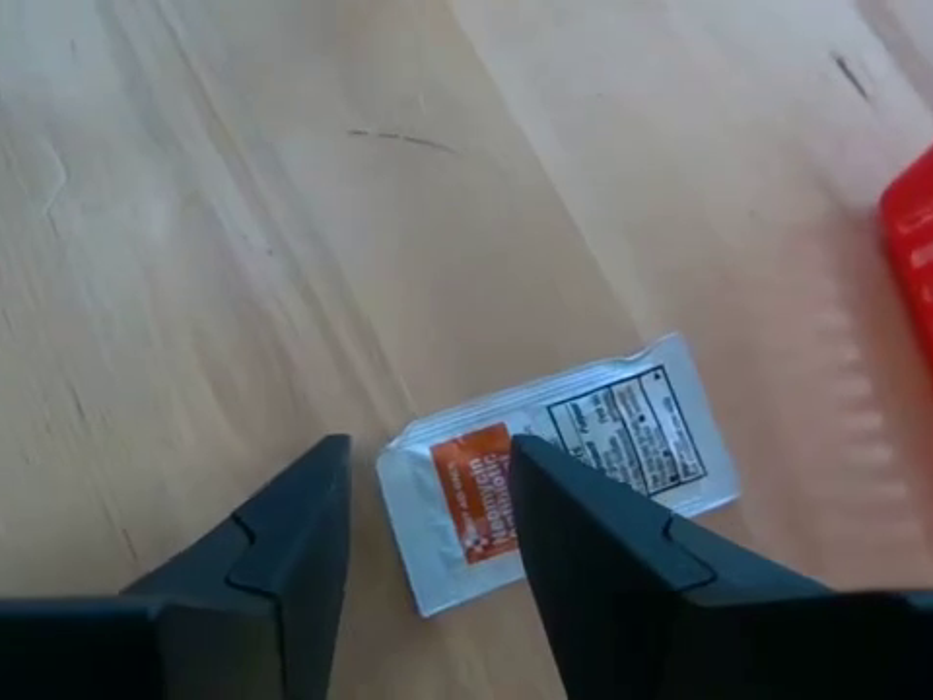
the white packet located at column 621, row 409 lateral side vs the fingertips = right
jaw tips to the white packet located at column 621, row 409 forward along the gripper's pointing direction (mm) = 13
tool-frame up/down offset to the white packet located at column 621, row 409 (mm; positive means down) = -3
